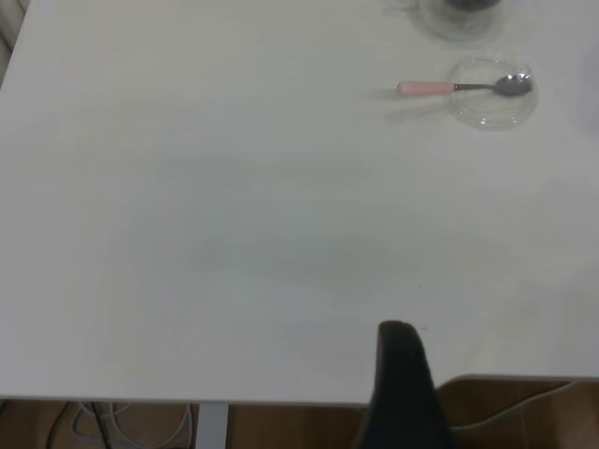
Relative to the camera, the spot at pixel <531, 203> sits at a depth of 0.513 meters.
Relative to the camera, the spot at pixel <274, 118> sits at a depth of 0.559 meters.
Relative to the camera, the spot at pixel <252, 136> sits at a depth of 0.550 meters.
